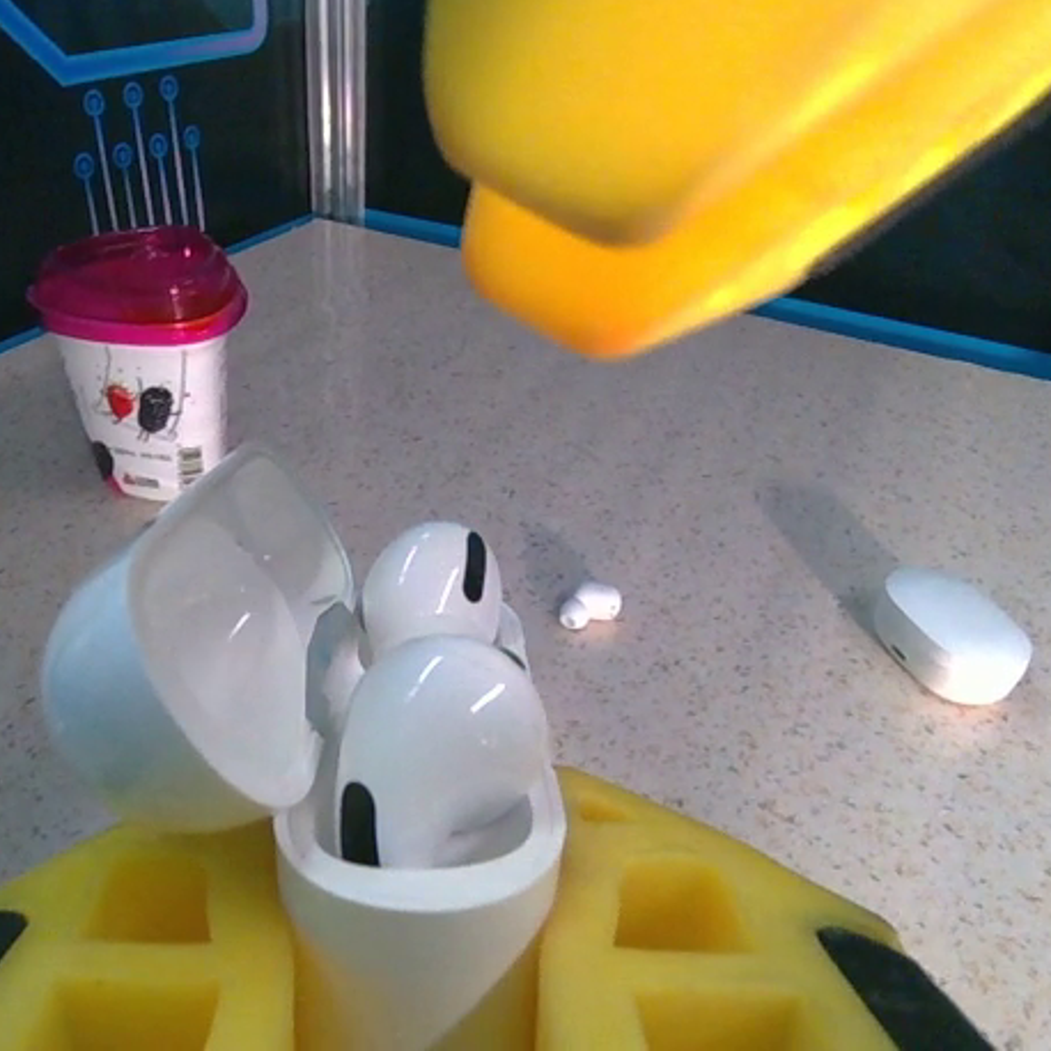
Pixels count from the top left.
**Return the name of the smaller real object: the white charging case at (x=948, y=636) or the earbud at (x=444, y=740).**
the earbud

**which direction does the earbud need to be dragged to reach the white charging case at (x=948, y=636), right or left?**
right

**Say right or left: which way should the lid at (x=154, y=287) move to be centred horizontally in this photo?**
right

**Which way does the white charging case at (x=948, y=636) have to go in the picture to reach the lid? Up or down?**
up

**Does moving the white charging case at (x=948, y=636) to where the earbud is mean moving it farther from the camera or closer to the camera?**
closer

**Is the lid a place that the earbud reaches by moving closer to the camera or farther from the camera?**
farther

